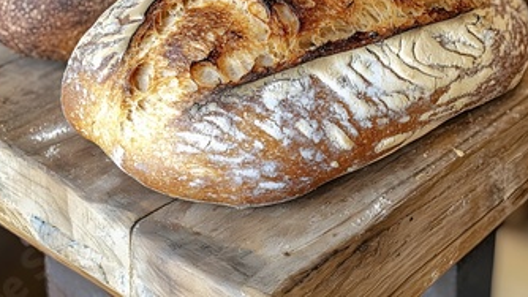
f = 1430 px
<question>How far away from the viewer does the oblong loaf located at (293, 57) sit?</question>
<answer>~28.2 in</answer>
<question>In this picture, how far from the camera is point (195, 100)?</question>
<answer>~27.6 in</answer>
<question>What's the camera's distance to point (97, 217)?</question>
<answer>~28.0 in</answer>
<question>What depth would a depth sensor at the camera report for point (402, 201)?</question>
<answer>~28.1 in</answer>
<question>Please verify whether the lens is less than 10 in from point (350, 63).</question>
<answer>no</answer>
